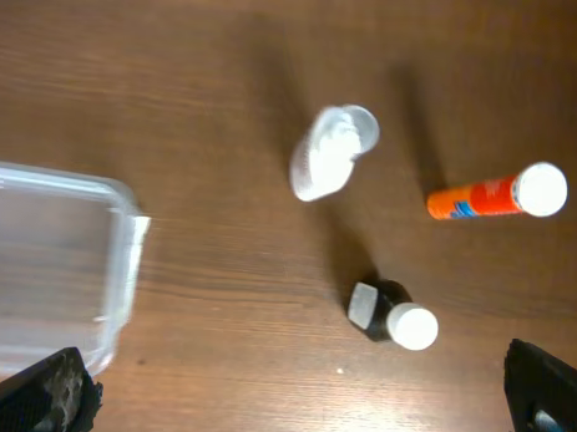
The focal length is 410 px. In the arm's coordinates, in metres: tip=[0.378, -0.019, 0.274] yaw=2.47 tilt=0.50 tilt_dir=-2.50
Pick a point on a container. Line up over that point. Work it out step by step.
Container: pixel (13, 237)
Going straight down, the gripper lands at: (237, 277)
Error right in the picture ~ -0.196 m
Error up in the picture ~ 0.035 m
Picture right, in the arm's axes = (cos(yaw), sin(yaw)) = (cos(2.47), sin(2.47)) = (-0.783, 0.622)
Picture up, in the arm's axes = (-sin(yaw), cos(yaw)) = (-0.622, -0.783)
Move = error right * picture right + error up * picture up = -0.196 * (-0.783, 0.622) + 0.035 * (-0.622, -0.783) = (0.132, -0.149) m
Goal = tip + move = (0.378, -0.019) + (0.132, -0.149) = (0.510, -0.168) m
Distance to move = sqrt(0.132**2 + (-0.149)**2) = 0.199 m
Lined up to begin with (within 0.02 m)? 0.199 >= 0.02, so no
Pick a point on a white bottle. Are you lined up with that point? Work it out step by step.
White bottle: pixel (342, 137)
Going straight down, the gripper lands at: (237, 277)
Error right in the picture ~ 0.060 m
Error up in the picture ~ 0.098 m
Picture right, in the arm's axes = (cos(yaw), sin(yaw)) = (cos(2.47), sin(2.47)) = (-0.783, 0.622)
Picture up, in the arm's axes = (-sin(yaw), cos(yaw)) = (-0.622, -0.783)
Move = error right * picture right + error up * picture up = 0.060 * (-0.783, 0.622) + 0.098 * (-0.622, -0.783) = (-0.108, -0.039) m
Goal = tip + move = (0.378, -0.019) + (-0.108, -0.039) = (0.270, -0.058) m
Distance to move = sqrt((-0.108)**2 + (-0.039)**2) = 0.115 m
Lined up (within 0.02 m)? 0.115 >= 0.02, so no
